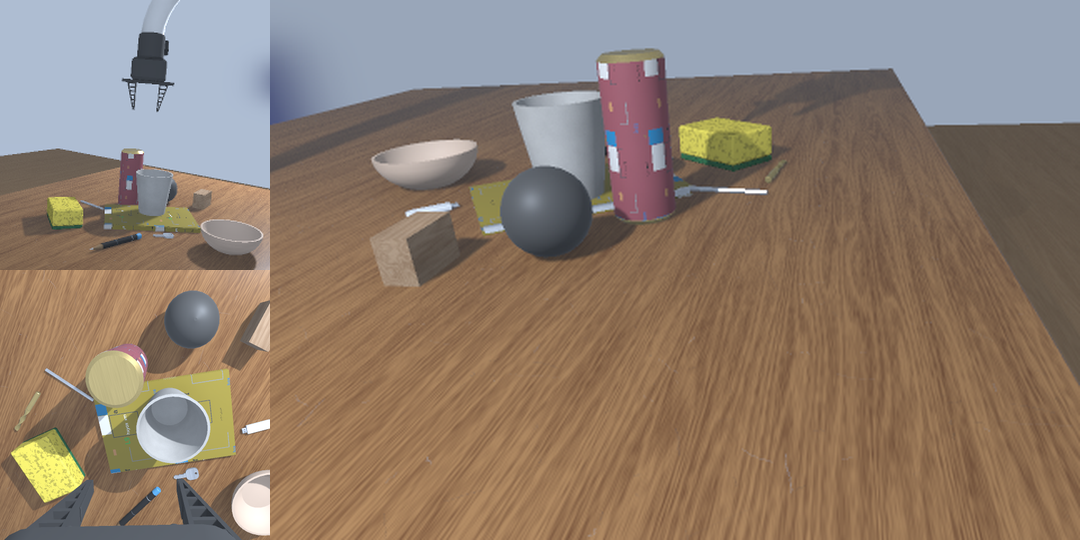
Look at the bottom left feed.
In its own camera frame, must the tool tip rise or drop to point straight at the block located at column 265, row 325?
up
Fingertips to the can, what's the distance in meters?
0.110 metres
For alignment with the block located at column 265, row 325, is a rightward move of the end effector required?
yes
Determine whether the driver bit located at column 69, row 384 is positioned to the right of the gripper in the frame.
no
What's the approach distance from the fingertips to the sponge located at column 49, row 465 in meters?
0.200 metres
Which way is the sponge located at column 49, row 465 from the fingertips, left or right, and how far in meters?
left by 0.133 metres
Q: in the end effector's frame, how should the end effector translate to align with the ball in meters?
right by 0.054 metres, up by 0.109 metres
